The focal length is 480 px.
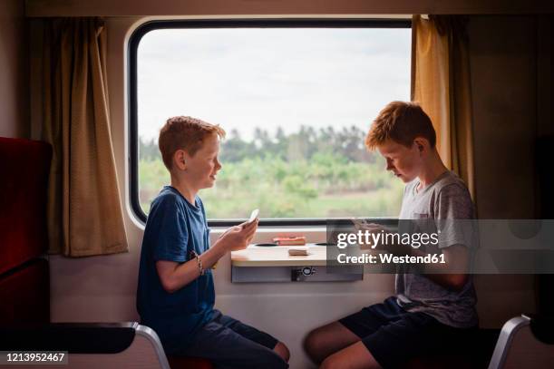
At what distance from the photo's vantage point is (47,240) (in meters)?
3.02

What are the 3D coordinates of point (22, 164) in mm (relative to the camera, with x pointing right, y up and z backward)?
(-1342, 105, -2536)

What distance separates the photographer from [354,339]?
8.98 ft

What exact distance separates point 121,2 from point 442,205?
2.27 meters

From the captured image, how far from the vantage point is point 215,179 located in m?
2.62

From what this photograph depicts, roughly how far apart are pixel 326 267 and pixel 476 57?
1712 mm

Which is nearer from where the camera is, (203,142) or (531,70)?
(203,142)

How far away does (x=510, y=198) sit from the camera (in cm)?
324

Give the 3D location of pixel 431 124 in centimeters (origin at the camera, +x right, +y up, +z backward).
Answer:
(82, 32, -256)

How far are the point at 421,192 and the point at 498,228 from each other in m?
1.05

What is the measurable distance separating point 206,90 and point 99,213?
49.1 inches

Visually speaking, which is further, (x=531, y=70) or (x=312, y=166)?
(x=312, y=166)

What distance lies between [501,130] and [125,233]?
2561 mm

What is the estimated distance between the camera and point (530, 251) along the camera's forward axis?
3.19 meters

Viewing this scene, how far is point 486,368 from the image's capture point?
2.18 metres

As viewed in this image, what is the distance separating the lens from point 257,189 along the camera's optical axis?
4.07 meters

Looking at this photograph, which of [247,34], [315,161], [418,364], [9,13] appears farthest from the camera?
[315,161]

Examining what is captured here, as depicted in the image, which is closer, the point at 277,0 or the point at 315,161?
the point at 277,0

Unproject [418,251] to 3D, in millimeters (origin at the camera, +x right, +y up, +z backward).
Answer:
(704, -334, -2397)

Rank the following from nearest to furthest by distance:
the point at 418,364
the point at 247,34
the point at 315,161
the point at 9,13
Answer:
1. the point at 418,364
2. the point at 9,13
3. the point at 247,34
4. the point at 315,161

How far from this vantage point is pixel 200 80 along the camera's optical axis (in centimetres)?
364

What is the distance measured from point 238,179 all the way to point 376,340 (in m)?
2.11

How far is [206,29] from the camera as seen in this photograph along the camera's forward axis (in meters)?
3.31
